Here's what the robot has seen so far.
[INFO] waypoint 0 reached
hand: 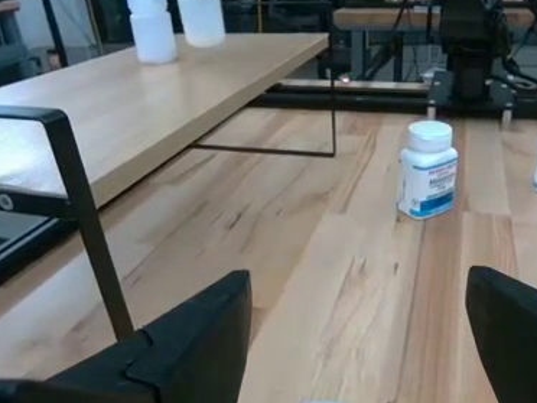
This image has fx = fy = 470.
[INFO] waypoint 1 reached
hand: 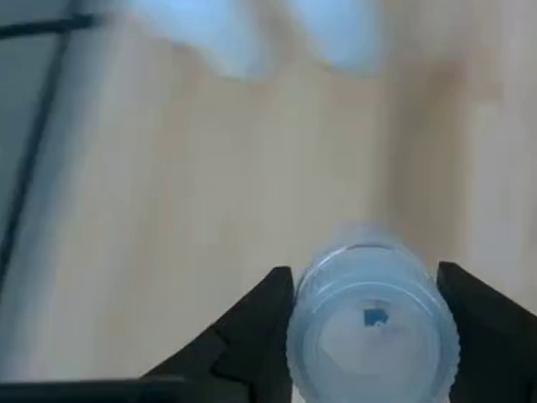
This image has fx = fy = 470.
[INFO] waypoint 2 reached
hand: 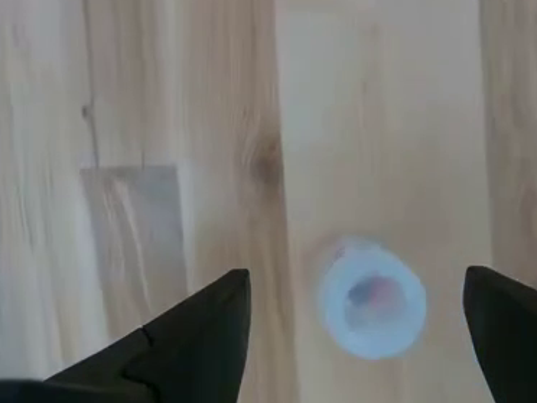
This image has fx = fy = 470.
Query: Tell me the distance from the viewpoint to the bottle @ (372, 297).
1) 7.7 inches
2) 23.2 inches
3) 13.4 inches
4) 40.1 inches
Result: 1
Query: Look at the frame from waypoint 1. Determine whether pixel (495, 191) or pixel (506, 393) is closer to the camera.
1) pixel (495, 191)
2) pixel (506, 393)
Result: 2
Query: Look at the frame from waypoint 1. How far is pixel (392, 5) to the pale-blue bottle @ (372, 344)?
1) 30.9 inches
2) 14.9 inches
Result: 2
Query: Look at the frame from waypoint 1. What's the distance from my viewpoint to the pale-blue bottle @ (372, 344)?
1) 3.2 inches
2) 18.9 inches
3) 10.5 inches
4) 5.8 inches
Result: 1
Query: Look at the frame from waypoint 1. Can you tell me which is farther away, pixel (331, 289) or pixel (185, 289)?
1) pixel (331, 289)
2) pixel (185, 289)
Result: 2
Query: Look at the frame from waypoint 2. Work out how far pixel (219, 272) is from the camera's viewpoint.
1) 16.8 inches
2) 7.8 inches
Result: 2
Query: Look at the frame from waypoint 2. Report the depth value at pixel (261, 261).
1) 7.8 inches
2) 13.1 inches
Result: 1
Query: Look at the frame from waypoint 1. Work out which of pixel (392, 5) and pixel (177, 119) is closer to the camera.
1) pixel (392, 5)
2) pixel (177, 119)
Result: 2
